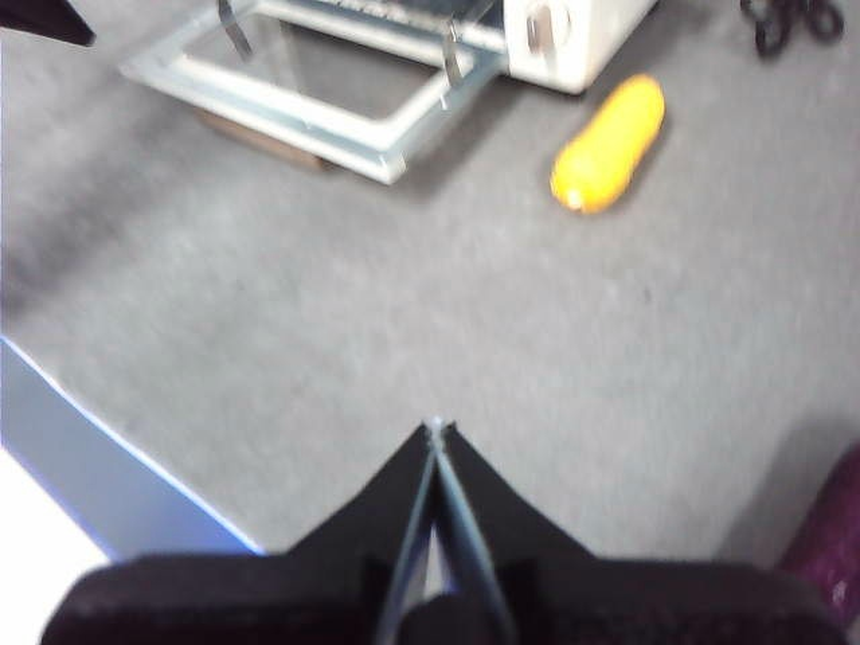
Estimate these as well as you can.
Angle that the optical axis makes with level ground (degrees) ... 57
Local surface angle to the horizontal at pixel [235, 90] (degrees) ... 3
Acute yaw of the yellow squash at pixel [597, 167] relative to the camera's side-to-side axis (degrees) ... 53
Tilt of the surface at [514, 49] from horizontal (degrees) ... 87
